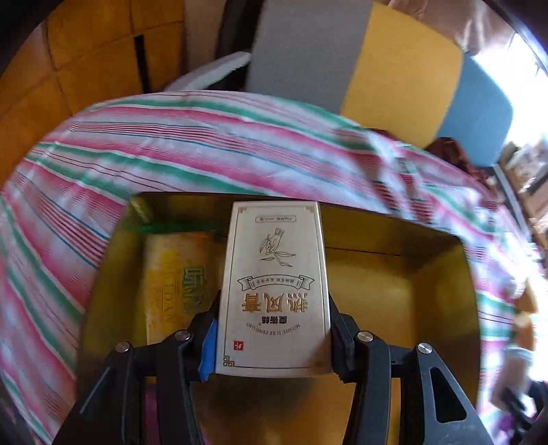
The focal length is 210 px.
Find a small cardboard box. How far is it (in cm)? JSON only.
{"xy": [274, 291], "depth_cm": 9.5}
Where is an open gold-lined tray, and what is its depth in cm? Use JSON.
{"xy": [394, 270], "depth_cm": 16.7}
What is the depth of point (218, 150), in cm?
22.2
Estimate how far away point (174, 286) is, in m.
0.124
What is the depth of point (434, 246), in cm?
14.5
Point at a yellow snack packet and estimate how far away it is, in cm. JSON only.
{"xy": [175, 284], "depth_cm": 12.5}
